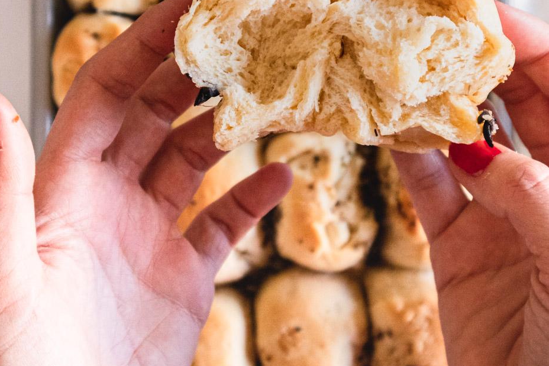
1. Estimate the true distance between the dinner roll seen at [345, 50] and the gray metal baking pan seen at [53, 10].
7.1 inches
